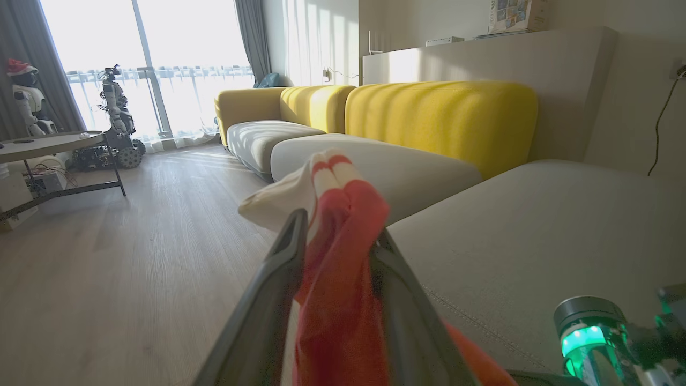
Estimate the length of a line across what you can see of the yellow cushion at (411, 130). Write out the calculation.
Actual size ≈ 114.6 cm
Edges: (346, 130), (534, 130)
Size in pixels = 534 − 346 = 188 px
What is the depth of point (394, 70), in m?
1.912
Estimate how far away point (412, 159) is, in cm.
116.0
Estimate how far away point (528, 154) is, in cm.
123.0
